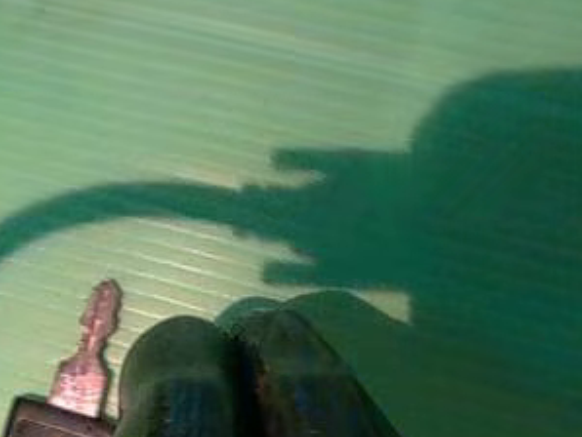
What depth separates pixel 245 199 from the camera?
12.4 cm

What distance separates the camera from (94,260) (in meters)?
0.123

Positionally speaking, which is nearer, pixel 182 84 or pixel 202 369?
pixel 202 369

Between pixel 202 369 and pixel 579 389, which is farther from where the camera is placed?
pixel 579 389

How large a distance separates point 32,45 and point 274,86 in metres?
0.041

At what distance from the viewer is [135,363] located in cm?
10.5

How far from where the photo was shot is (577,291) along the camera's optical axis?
0.120 metres

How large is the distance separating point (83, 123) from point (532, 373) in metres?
0.079

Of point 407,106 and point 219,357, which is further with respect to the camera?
point 407,106

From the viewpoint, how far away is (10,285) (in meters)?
0.122

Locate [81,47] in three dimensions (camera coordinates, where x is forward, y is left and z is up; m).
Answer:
(0.130, 0.035, 0.028)

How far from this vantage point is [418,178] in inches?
4.89

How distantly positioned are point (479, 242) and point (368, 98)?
0.090ft

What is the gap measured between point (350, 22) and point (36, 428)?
0.080 m

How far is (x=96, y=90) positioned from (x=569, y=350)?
82 mm

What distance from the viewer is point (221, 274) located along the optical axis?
0.122 m

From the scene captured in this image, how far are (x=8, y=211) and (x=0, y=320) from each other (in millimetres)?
18

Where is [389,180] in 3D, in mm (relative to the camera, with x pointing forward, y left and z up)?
(124, -14, 5)

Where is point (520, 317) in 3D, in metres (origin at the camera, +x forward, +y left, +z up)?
(0.119, -0.033, -0.015)

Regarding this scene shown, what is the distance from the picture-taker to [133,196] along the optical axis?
0.410 feet

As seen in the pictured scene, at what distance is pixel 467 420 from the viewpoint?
0.117m
